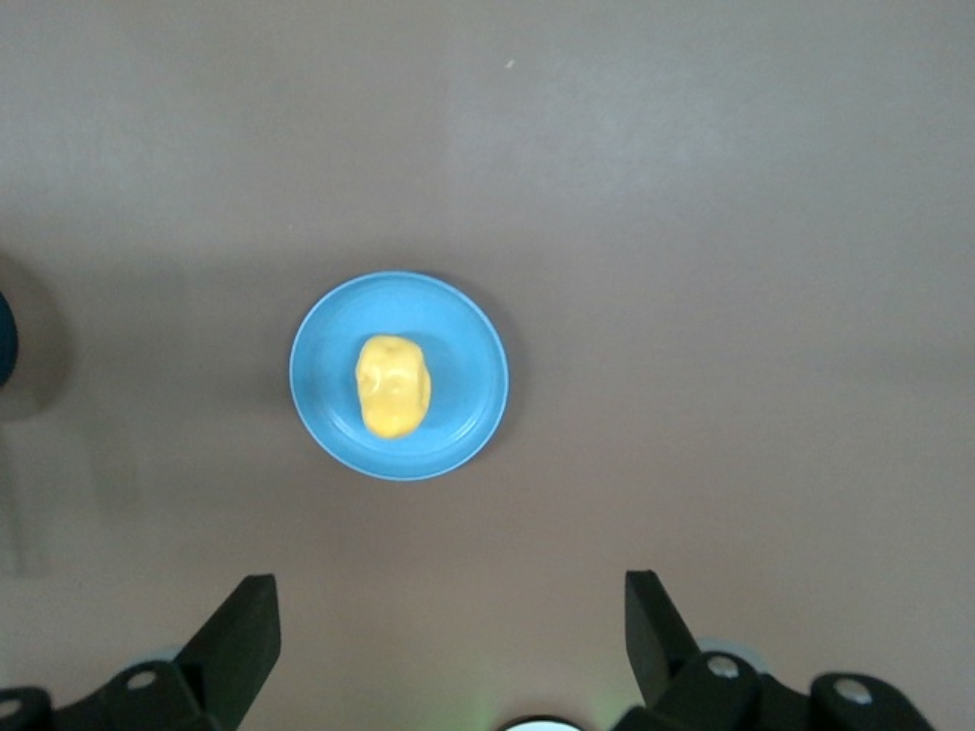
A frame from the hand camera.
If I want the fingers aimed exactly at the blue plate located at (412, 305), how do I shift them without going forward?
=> 5.7 cm to the left / 7.3 cm up.
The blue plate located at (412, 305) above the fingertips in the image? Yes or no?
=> Yes.
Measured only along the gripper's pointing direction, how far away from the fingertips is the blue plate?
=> 37.9 cm.
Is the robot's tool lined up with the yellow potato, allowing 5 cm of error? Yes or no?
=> No.
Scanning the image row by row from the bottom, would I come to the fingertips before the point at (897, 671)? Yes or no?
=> No.
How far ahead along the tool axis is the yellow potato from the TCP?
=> 34.0 cm.
